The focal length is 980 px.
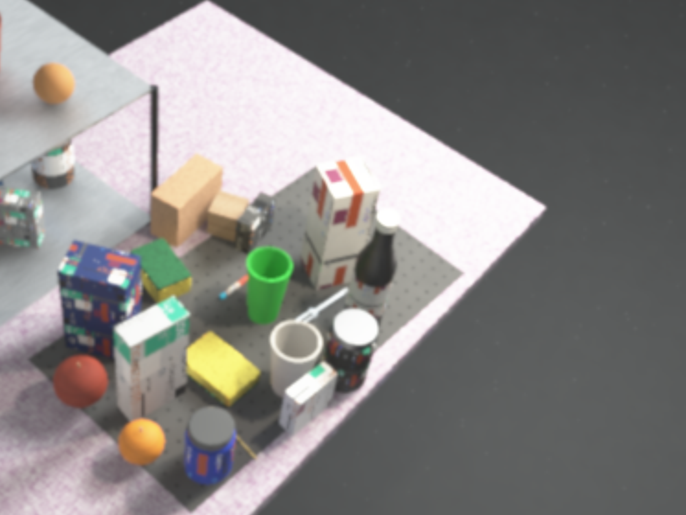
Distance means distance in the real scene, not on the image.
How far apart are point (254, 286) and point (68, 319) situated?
263mm

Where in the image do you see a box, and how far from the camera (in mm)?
(184, 199), 1505 mm

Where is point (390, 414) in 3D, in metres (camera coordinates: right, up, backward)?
(0.121, -0.402, -2.480)

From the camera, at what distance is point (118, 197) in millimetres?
1603

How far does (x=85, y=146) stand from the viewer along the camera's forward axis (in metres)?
1.678

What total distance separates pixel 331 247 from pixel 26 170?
541mm

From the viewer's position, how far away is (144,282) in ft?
4.870

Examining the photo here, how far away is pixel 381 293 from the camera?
1.422 metres

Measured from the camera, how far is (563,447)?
249.2 centimetres

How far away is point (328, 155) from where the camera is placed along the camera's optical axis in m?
1.755

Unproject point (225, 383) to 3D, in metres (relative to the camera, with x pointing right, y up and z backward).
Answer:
(-0.166, -0.177, -1.366)

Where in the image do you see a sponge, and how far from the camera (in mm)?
[162,271], 1467 mm

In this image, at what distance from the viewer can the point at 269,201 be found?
156.0 cm

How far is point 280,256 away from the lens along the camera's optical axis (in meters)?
1.434
